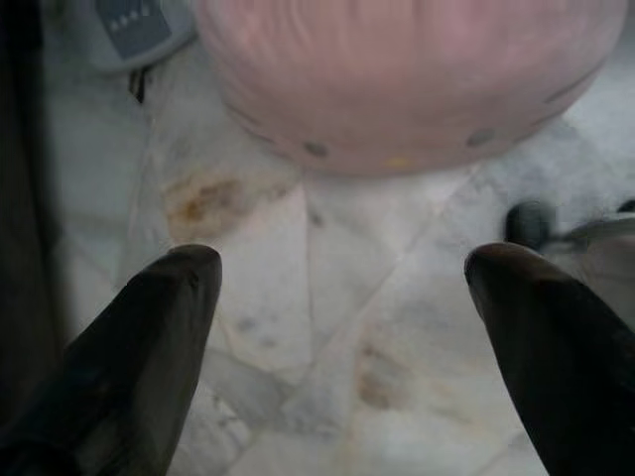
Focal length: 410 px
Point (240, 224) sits 65.7 cm from the camera.
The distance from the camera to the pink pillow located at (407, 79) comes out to 32.8 cm.
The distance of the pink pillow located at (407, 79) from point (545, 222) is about 35.9 cm.
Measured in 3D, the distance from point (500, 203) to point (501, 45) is 31.1 cm.
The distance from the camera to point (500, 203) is 57.3 cm.
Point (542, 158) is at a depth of 55.2 cm.
